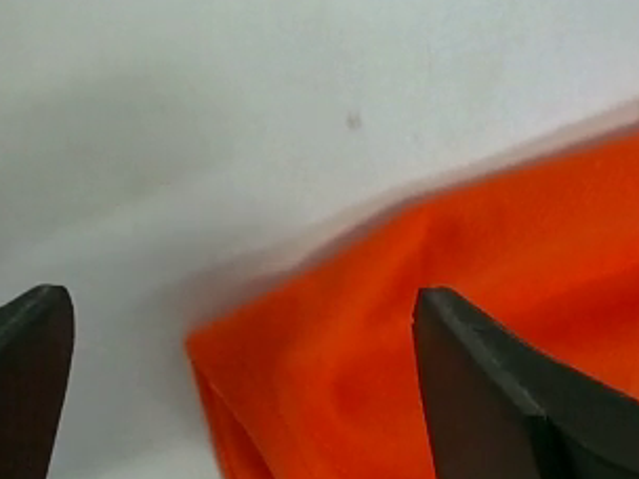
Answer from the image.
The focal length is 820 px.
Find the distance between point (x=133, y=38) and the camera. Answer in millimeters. 169 mm.
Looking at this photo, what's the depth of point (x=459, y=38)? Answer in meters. 0.189 m.
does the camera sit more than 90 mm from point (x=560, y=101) Yes.
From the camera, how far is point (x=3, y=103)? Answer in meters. 0.167 m.
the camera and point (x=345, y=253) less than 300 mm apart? Yes.
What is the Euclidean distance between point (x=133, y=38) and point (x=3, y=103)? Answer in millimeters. 30 mm.
